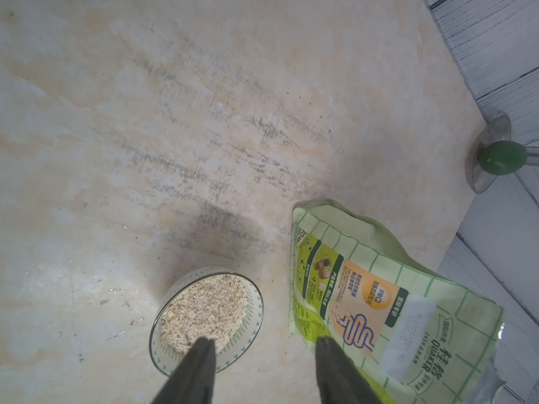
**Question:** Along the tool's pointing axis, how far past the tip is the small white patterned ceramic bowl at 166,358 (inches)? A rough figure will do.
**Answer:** Approximately 3 inches.

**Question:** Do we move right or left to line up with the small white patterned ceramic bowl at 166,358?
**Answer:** Left.

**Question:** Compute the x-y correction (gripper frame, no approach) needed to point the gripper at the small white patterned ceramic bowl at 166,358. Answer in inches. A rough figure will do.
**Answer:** 3 inches left / 6 inches down.

